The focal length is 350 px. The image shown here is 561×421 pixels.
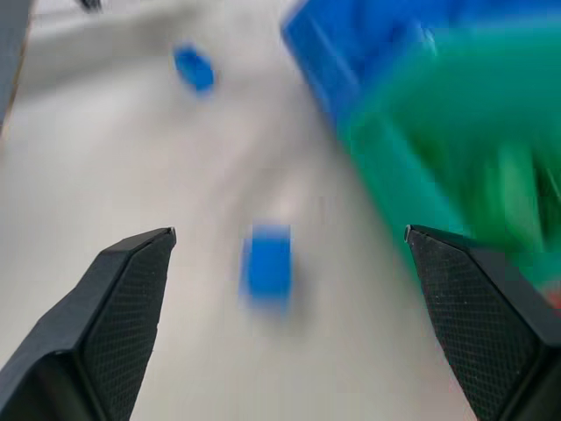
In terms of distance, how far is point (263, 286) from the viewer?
169 mm

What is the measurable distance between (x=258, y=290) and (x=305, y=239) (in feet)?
0.157

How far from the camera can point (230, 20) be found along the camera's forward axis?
347 millimetres

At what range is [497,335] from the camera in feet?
0.208

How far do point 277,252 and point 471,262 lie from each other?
113 millimetres

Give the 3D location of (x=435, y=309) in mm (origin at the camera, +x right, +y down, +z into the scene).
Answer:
(40, 25, 87)

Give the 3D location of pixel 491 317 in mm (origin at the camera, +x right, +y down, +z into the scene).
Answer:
(41, 21, 65)

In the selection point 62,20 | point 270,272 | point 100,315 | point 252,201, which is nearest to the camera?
point 100,315

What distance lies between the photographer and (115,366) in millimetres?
64

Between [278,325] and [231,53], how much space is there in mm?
249

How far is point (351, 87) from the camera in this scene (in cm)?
20.3

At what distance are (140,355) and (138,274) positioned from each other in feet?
0.058

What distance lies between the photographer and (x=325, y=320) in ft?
0.567

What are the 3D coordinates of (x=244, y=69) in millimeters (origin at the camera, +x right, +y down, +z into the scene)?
(-27, -121, 299)

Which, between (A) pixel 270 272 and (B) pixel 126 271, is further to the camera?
(A) pixel 270 272

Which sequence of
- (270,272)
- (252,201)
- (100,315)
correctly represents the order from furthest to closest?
(252,201) → (270,272) → (100,315)

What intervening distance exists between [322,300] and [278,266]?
3.0 cm

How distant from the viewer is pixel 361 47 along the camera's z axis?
27.9 centimetres

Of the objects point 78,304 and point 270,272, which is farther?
point 270,272

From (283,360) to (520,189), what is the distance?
0.147 meters

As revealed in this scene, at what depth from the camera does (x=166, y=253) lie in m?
0.096

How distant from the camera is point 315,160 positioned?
239 mm

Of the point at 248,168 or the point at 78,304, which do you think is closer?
the point at 78,304
